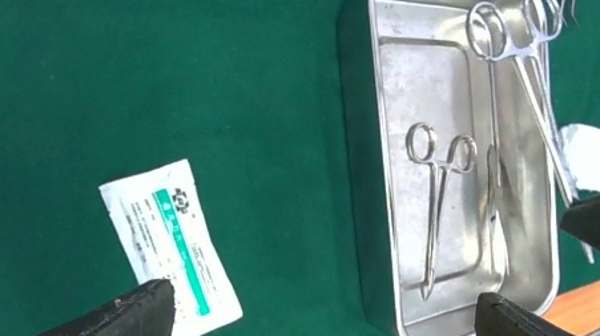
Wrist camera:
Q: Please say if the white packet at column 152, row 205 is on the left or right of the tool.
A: From what I can see, left.
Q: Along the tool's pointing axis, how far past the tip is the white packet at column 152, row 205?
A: Around 0.101 m to go.
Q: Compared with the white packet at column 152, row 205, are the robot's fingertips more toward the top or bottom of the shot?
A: The robot's fingertips are nearer the bottom of the shot than the white packet at column 152, row 205.
